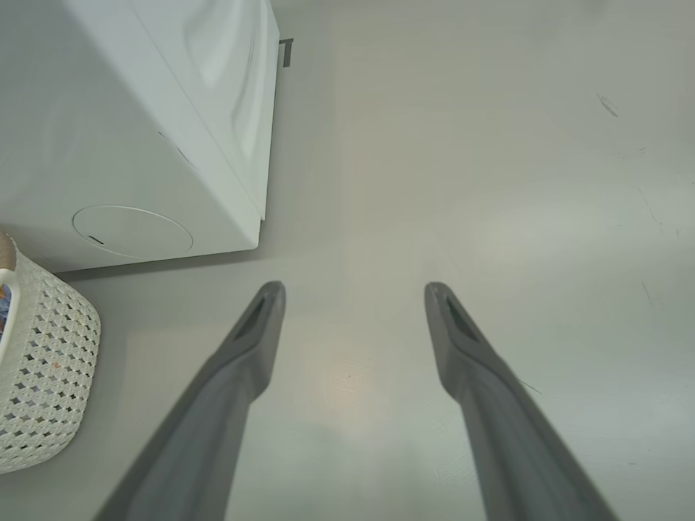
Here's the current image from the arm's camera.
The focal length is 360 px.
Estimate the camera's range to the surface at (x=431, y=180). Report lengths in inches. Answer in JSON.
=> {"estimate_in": 18.5}
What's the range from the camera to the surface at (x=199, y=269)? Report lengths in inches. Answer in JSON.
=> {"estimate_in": 17.2}
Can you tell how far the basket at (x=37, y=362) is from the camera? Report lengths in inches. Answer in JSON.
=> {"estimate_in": 11.8}
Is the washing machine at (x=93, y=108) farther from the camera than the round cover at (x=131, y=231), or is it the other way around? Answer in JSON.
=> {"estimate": "round cover"}
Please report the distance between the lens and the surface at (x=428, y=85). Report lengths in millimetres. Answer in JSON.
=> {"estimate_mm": 568}
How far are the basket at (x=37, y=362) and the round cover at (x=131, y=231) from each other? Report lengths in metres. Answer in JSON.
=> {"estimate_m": 0.146}
